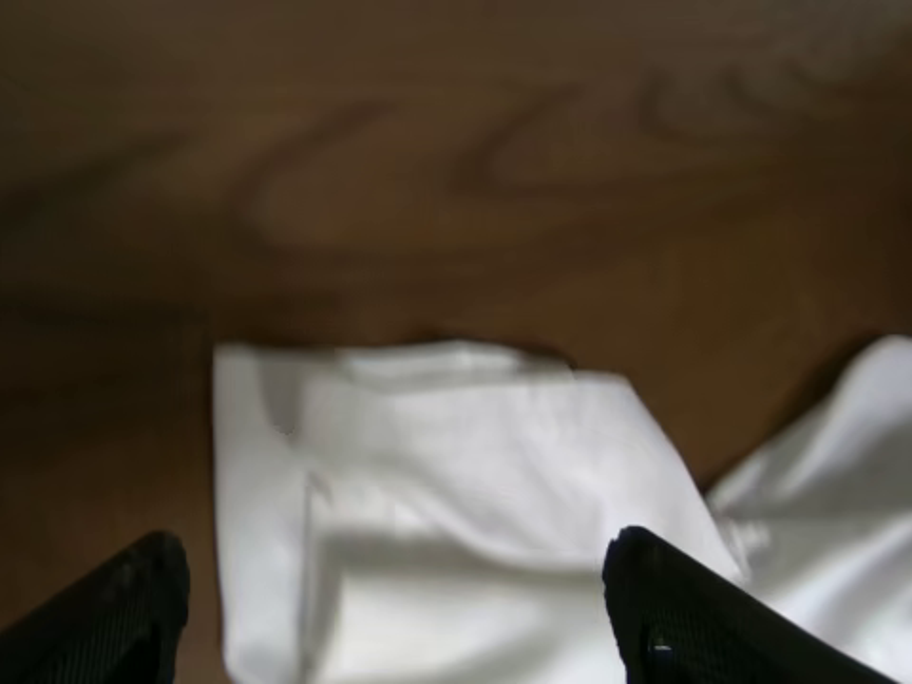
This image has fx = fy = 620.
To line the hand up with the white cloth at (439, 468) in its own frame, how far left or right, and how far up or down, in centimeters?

1.4cm right and 5.5cm down

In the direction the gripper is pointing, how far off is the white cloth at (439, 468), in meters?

0.095m

